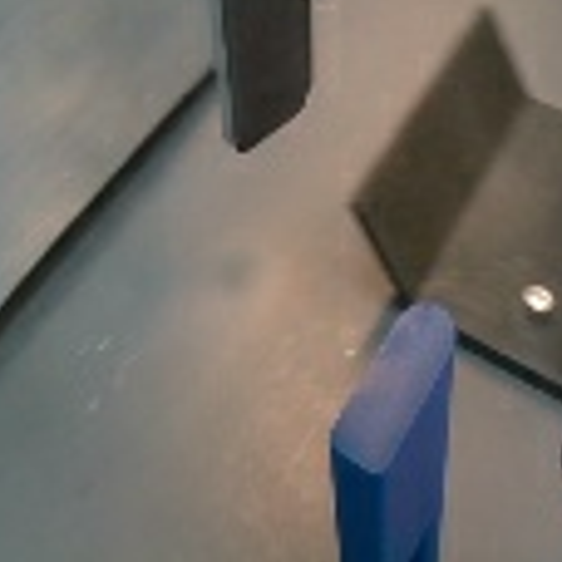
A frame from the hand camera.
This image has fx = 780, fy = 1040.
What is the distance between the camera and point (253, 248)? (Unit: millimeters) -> 352 millimeters
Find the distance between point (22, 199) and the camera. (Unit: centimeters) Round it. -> 35 centimeters
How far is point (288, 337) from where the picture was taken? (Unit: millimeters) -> 322 millimeters
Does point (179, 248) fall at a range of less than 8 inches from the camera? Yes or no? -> No
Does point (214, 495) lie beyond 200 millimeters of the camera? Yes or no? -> Yes
